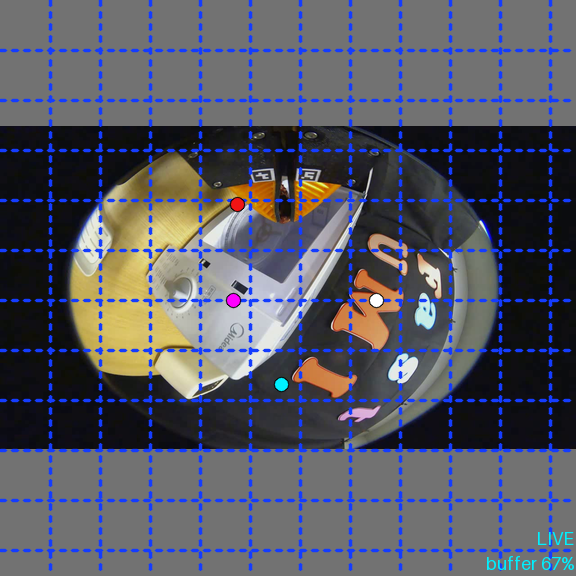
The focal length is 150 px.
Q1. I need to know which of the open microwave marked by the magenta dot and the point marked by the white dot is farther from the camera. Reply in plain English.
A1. Probably the point marked by the white dot.

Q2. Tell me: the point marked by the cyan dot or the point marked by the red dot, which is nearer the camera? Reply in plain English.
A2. The point marked by the red dot is closest.

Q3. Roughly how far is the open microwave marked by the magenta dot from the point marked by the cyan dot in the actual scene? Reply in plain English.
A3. Around 66.3 centimeters, point to point.

